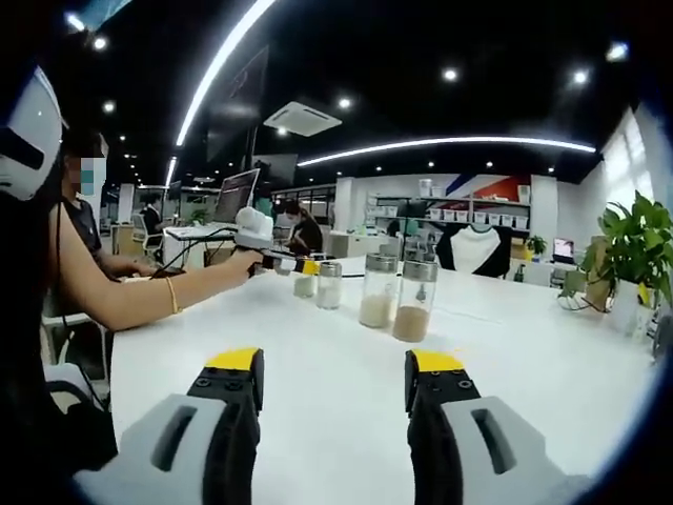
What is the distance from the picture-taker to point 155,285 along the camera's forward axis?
0.838 feet

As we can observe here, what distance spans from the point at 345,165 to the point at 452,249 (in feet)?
16.34

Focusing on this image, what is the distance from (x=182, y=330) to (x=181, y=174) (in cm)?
666.1

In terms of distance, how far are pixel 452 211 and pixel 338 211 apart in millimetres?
2884

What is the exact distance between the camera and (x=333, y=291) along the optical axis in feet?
1.41

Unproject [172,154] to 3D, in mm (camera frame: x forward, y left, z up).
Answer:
(4031, 3981, 2431)

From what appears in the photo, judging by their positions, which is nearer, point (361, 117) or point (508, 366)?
point (508, 366)

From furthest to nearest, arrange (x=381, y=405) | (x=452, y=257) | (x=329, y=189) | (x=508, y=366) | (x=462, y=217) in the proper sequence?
(x=329, y=189), (x=462, y=217), (x=452, y=257), (x=508, y=366), (x=381, y=405)

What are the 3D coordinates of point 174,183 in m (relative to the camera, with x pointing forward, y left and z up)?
(3.377, 3.131, 1.347)

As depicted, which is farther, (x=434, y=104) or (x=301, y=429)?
(x=434, y=104)

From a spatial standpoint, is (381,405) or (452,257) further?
(452,257)

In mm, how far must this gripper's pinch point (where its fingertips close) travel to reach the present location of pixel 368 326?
249

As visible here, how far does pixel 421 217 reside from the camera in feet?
12.03

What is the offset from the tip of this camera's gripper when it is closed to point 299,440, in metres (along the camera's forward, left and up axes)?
(0.001, 0.039, -0.095)

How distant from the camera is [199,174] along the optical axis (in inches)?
201.06

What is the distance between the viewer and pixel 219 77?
1.89 meters

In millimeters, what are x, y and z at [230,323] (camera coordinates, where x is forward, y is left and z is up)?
(325, 170, -117)

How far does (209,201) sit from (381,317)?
6.05 metres

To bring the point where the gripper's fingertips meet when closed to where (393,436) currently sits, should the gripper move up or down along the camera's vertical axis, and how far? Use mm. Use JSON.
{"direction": "down", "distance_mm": 100}

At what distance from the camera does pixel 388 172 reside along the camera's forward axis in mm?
5491

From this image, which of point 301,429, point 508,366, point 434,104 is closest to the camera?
point 301,429

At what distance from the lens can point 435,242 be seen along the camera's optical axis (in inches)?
190.27

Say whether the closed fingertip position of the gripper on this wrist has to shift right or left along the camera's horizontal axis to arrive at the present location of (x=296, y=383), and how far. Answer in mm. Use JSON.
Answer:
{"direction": "left", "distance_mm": 52}

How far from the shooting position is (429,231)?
16.217 feet

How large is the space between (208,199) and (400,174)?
5.11m

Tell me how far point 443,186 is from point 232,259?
555.6 centimetres

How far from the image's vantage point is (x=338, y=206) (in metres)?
5.73
